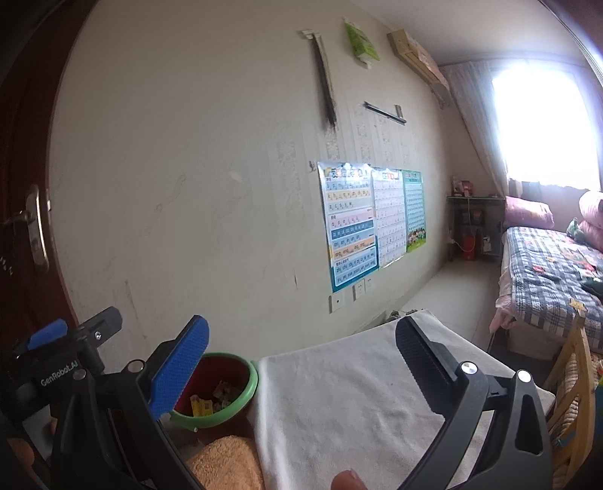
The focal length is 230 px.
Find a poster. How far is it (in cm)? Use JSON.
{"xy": [346, 184], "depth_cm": 103.7}
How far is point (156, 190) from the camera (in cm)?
55.1
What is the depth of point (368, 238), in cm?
119.3
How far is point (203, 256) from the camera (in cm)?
66.9
